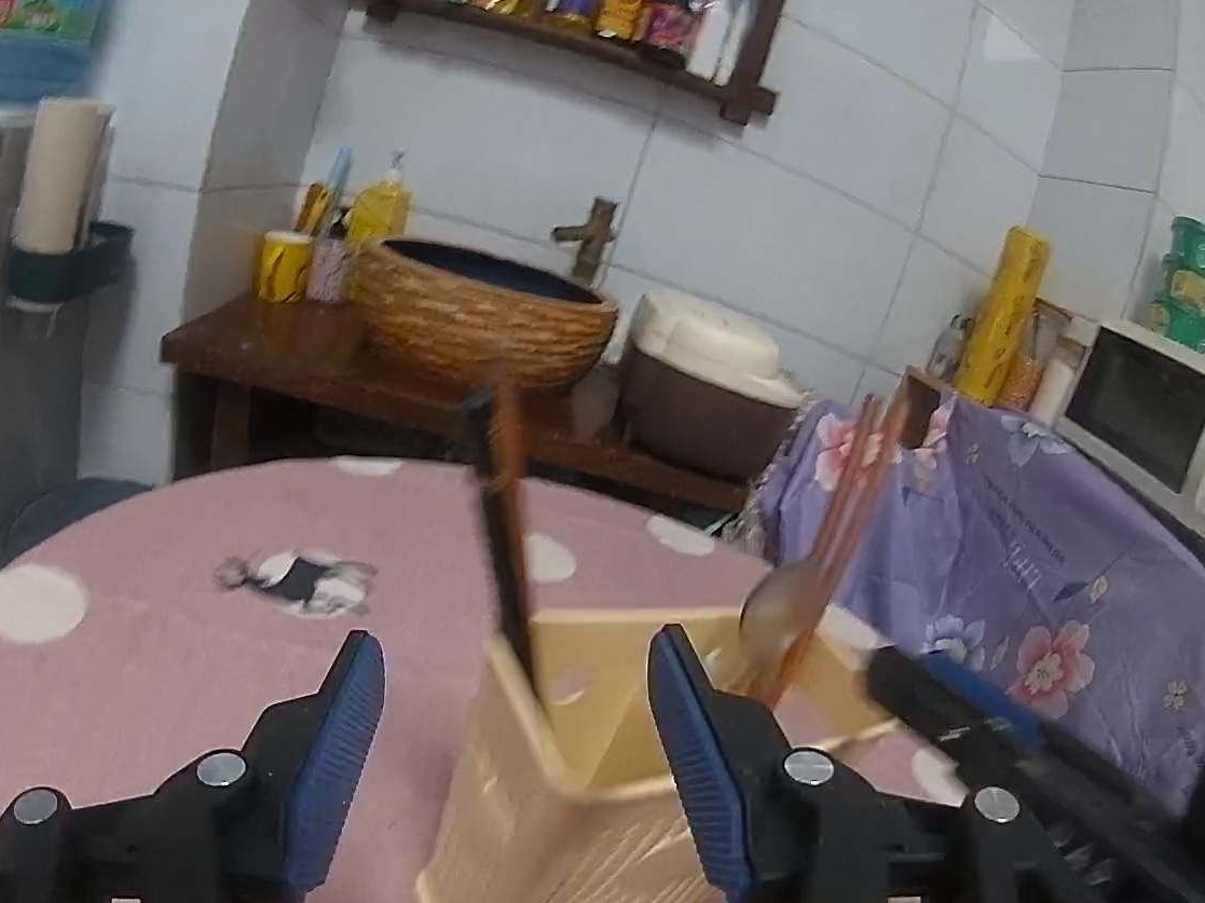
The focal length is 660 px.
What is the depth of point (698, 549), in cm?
63.3
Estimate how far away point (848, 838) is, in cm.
6.1
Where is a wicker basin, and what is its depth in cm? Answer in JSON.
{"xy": [451, 311], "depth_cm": 77.9}
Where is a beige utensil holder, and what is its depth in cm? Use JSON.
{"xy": [565, 861], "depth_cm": 16.2}
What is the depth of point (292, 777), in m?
0.075
